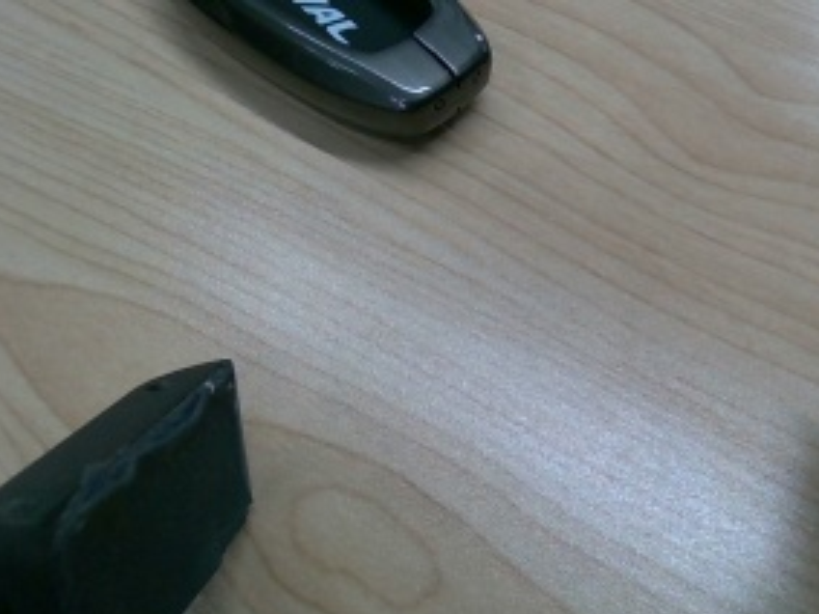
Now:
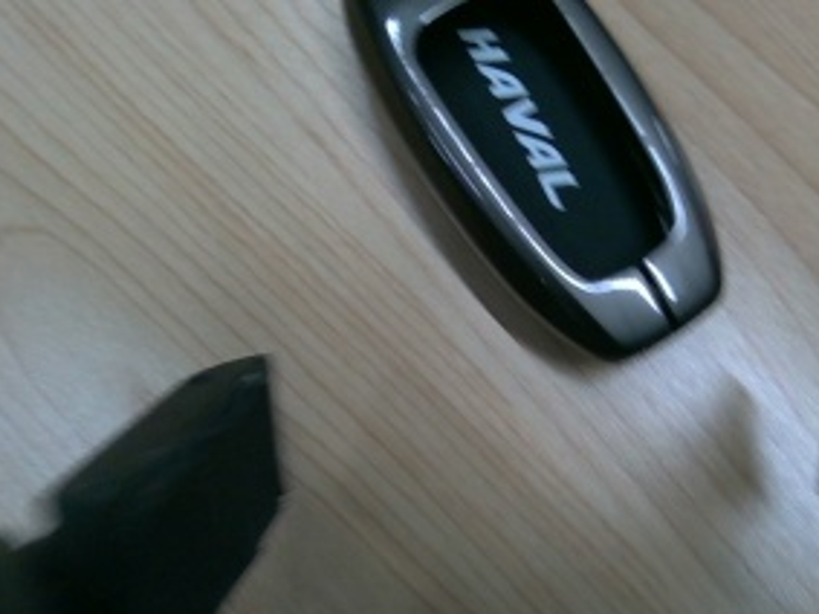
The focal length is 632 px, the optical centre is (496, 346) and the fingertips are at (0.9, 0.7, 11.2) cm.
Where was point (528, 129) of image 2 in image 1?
out of view
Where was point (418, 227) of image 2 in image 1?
[235, 100]
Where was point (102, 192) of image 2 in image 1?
out of view
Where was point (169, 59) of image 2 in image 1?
[4, 41]
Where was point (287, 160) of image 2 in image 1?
[115, 83]
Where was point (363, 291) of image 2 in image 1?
[193, 153]
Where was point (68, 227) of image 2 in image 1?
out of view
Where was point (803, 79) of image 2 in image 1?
out of view
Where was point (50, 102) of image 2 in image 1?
out of view
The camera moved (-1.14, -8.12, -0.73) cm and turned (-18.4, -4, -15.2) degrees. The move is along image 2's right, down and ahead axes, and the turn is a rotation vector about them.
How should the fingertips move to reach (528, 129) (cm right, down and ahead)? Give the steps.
Match in image 1: out of view, so can't triangulate
Estimated depth ~ 11.0 cm
Right of the camera = (x - centre x) * depth / focal length = (528 - 496) * 11.0 / 632 = 0.6 cm
Down from the camera = (y - centre y) * depth / focal length = (129 - 346) * 11.0 / 632 = -3.8 cm
From the fingertips = (right, down, depth) - fingertips = (0.6, -3.8, 11.0) - (0.9, 0.7, 11.2) = (-0.3, -4.5, -0.2) cm
Between the fingers? no
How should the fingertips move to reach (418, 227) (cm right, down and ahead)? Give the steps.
Match in image 1: (235, 100)
Lens distortion: small
Corrected for the turn = (235, 100) rotated by (18.4, 4, 15.2) degrees = (350, -238)
Shift in y = -238 - 227 = -465 px
Pixels from centre = -238 - 346 = -584 px
Depth = (focal length * move down - pixels from centre * move ahead) / shift = (632 * (-8.12) - (-584) * (-0.73)) / (-465) = (-5131.84 - 426.32) / (-465) = -5558.16 / (-465) = 12.0 cm
Right of the camera = (x - centre x) * depth / focal length = (418 - 496) * 12.0 / 632 = -1.5 cm
Down from the camera = (y - centre y) * depth / focal length = (227 - 346) * 12.0 / 632 = -2.3 cm
From the fingertips = (right, down, depth) - fingertips = (-1.5, -2.3, 12.0) - (0.9, 0.7, 11.2) = (-2.4, -3.0, 0.8) cm
Between the fingers? no
